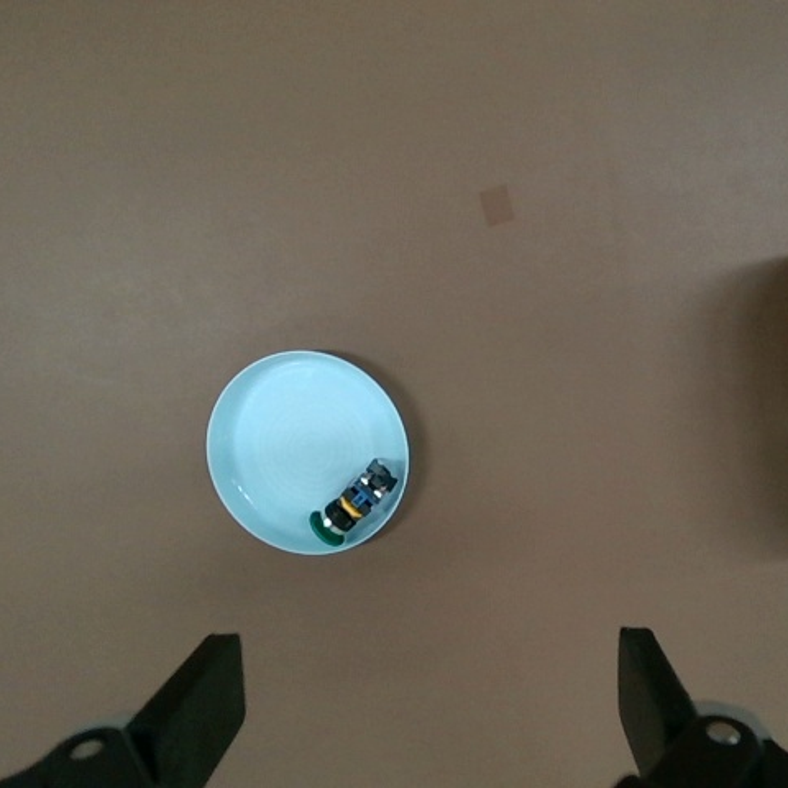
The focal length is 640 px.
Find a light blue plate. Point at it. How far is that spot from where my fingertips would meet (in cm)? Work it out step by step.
Where the fingertips would meet: at (434, 641), depth ~ 16.4 cm
Light blue plate: at (299, 422), depth ~ 57.6 cm
Ahead = object depth - fingertip depth = 57.6 - 16.4 = 41.2 cm
Right of the fingertips ~ -14.8 cm
Down from the fingertips ~ -4.3 cm
Distance = sqrt(ahead**2 + right**2 + down**2) = sqrt(41.2**2 + (-14.8)**2 + (-4.3)**2) = 44.0 cm
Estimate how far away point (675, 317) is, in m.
0.533
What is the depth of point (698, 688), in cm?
57.9
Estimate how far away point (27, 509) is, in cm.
62.1
